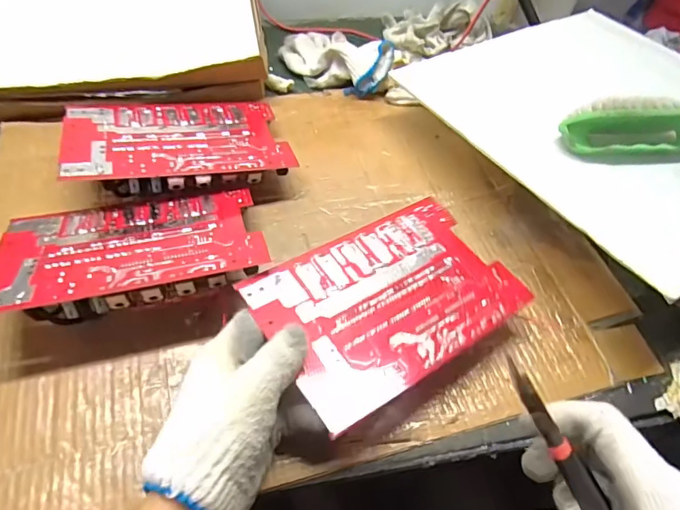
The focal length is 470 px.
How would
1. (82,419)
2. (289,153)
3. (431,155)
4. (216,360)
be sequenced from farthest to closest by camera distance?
(431,155) > (289,153) > (82,419) > (216,360)

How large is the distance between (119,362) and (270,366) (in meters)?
0.150

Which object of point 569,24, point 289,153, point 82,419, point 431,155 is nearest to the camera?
point 82,419

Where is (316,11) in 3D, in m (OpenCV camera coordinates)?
(-0.034, -0.353, 0.683)

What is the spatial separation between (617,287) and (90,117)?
20.17 inches

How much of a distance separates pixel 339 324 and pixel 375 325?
0.026m

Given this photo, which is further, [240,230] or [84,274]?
[240,230]

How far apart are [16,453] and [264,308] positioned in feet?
0.619

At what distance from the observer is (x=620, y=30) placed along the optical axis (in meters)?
0.558

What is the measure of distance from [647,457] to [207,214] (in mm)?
344

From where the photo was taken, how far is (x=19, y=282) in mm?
328

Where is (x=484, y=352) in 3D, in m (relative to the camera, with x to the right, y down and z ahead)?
(0.117, 0.079, 0.382)

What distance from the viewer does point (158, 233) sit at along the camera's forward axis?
1.240 feet

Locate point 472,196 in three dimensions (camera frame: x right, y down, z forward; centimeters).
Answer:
(13.7, -6.1, 48.6)

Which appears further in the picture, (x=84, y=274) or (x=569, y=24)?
(x=569, y=24)

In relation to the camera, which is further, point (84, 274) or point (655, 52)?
point (655, 52)

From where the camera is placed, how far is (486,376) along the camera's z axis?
0.372 meters

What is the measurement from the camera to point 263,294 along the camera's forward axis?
34.0 centimetres

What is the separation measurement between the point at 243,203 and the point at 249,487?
0.238 m

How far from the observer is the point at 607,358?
1.279 ft

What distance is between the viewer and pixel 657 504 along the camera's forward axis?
0.225m

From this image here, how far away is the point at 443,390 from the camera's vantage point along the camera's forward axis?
36.4 cm

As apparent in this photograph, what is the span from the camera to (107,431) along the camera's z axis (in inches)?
12.91
